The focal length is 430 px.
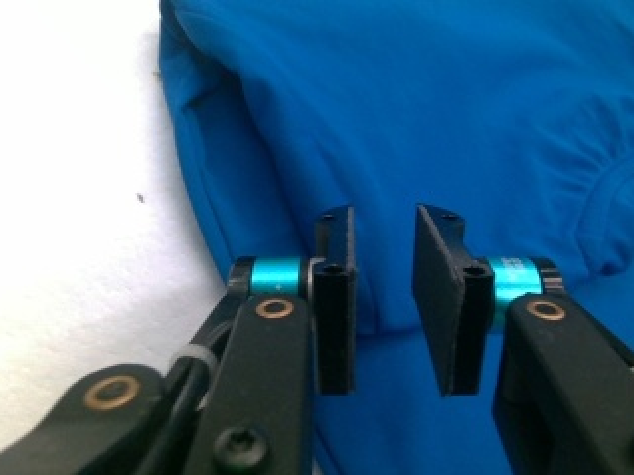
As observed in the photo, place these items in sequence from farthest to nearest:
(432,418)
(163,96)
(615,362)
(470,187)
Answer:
(470,187)
(163,96)
(432,418)
(615,362)

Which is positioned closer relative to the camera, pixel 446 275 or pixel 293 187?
pixel 446 275

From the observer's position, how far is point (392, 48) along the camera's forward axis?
168mm

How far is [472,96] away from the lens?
6.89 inches

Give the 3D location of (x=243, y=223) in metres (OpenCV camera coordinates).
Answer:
(-0.018, -0.003, 0.107)

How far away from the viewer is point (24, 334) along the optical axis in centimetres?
9.9

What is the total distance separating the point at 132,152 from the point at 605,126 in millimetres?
204

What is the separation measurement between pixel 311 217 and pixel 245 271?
0.031 meters

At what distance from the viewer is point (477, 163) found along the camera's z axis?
0.161 meters

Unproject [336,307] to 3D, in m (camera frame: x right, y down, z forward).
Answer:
(0.004, 0.012, 0.077)

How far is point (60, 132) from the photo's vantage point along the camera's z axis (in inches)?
4.78

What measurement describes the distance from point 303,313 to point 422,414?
0.171 feet

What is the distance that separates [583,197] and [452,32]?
3.54 inches

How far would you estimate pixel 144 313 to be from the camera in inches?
4.23

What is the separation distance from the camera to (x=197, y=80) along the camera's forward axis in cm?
12.1

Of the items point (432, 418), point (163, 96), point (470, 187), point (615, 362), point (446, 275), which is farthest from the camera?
point (470, 187)

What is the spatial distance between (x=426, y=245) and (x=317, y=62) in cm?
8.7

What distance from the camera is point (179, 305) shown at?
0.111 meters

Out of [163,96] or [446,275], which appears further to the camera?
[163,96]

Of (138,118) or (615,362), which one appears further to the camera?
(138,118)

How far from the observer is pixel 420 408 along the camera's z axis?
10.3 cm

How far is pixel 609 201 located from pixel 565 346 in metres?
0.142

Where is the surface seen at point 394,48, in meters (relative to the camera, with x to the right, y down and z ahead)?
(0.031, -0.075, 0.169)
